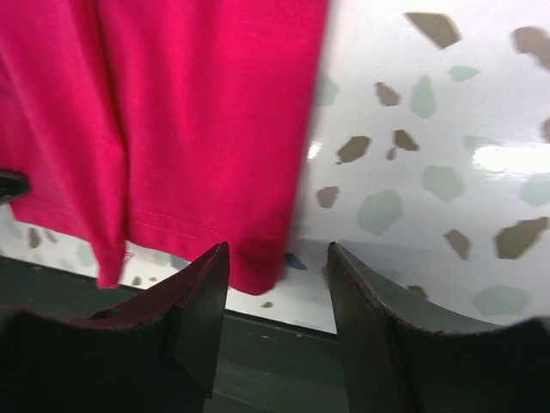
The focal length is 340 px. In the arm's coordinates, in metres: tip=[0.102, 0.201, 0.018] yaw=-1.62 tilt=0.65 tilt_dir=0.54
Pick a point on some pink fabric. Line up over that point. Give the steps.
Pink fabric: pixel (153, 116)
Where the gripper would land: (283, 247)
Error right in the image: about -0.054 m
Error up in the image: about 0.057 m
Image right, in the arm's axes = (cos(yaw), sin(yaw)) = (cos(-1.62), sin(-1.62)) = (-0.049, -0.999)
Image up, in the arm's axes = (-sin(yaw), cos(yaw)) = (0.999, -0.049)
Move = error right * image right + error up * image up = -0.054 * (-0.049, -0.999) + 0.057 * (0.999, -0.049) = (0.060, 0.051) m
New position = tip + move = (0.102, 0.201) + (0.060, 0.051) = (0.162, 0.252) m
Length of the move = sqrt(0.060^2 + 0.051^2) = 0.079 m
Lined up to begin with (within 0.02 m)? 0.079 >= 0.02, so no
